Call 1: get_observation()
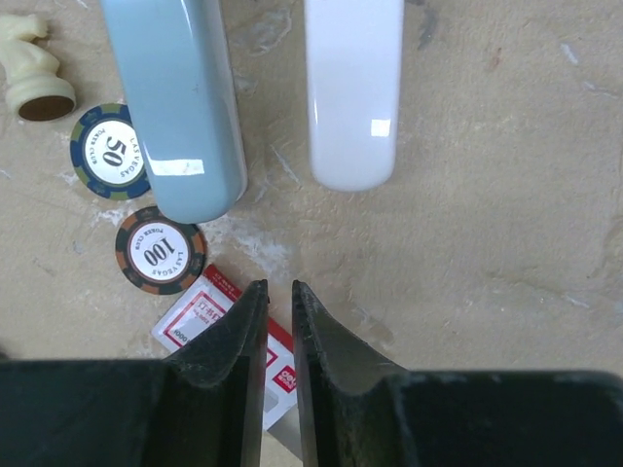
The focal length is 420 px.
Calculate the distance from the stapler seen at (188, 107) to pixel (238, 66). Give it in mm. 47
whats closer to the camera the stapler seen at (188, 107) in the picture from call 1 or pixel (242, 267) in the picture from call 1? stapler seen at (188, 107) in the picture from call 1
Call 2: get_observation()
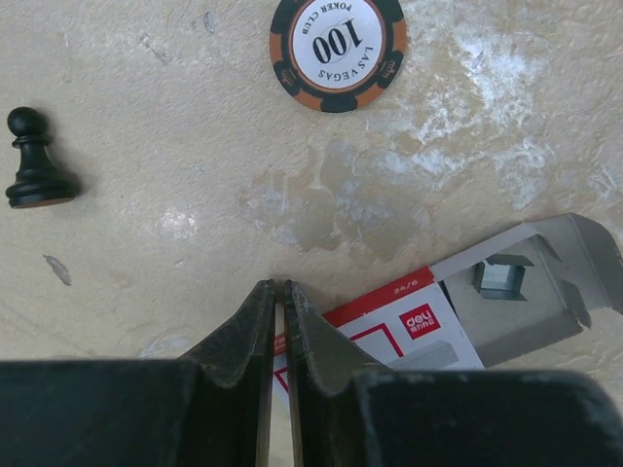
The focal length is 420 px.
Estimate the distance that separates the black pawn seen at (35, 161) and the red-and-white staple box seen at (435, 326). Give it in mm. 141
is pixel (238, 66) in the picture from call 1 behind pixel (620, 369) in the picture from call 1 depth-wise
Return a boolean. False
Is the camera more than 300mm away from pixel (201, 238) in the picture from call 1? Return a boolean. False
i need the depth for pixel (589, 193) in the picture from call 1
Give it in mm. 175
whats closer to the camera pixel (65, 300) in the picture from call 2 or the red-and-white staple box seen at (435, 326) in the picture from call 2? red-and-white staple box seen at (435, 326) in the picture from call 2
